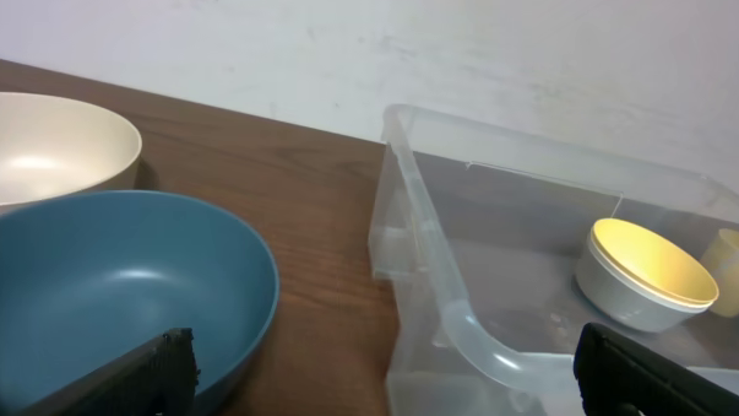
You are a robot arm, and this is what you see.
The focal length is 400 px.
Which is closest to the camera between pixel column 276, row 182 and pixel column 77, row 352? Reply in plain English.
Depth-wise, of pixel column 276, row 182 and pixel column 77, row 352, the nearer is pixel column 77, row 352.
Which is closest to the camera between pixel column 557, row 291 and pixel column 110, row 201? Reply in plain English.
Depth-wise, of pixel column 557, row 291 and pixel column 110, row 201, the nearer is pixel column 110, row 201.
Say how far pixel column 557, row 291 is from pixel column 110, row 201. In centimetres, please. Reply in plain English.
Pixel column 110, row 201 lies at a distance from pixel column 557, row 291 of about 40 centimetres.
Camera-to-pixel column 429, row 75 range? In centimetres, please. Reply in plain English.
Looking through the camera, pixel column 429, row 75 is about 55 centimetres away.
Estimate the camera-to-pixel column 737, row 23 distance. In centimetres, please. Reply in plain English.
In camera coordinates, pixel column 737, row 23 has a depth of 52 centimetres.
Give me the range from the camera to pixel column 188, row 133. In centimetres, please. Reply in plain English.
Along the camera's viewing axis, pixel column 188, row 133 is 48 centimetres out.
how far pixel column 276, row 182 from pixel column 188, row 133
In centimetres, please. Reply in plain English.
The distance separating pixel column 276, row 182 and pixel column 188, row 133 is roughly 14 centimetres.
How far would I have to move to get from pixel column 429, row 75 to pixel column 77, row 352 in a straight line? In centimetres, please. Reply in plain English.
Between pixel column 429, row 75 and pixel column 77, row 352, the distance is 48 centimetres.
